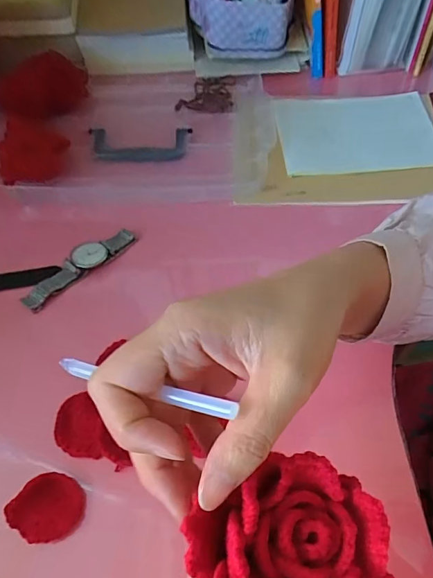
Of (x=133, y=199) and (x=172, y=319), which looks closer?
(x=172, y=319)

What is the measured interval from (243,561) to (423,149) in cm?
51.1

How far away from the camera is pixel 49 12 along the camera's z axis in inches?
22.43

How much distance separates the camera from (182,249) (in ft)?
2.478

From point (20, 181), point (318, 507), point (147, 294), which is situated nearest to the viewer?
point (318, 507)

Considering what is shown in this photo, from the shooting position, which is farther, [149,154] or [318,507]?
[149,154]

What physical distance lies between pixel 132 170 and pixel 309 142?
202 mm

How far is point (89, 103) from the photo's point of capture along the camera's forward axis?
1.875 feet

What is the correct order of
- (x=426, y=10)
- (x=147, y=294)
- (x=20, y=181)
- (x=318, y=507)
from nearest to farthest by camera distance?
(x=318, y=507), (x=20, y=181), (x=426, y=10), (x=147, y=294)

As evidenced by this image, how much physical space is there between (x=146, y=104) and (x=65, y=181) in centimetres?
15.5

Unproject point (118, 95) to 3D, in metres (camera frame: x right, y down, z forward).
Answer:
(-0.109, -0.221, 0.573)

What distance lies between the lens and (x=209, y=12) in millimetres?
562

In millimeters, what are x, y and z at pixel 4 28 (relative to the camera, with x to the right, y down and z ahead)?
(-227, -279, 573)

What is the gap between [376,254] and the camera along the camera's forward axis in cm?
22.9

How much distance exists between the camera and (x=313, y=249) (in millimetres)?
773

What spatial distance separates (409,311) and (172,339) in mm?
172

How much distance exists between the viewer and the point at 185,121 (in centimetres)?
54.6

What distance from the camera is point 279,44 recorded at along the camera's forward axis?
578mm

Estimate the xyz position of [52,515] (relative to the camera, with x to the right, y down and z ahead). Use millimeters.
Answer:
(-114, 162, 282)

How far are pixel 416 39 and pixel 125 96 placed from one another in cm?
36.6

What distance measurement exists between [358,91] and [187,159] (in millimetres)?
277

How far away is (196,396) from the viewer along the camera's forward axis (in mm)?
164

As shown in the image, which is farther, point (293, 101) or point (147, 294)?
point (147, 294)
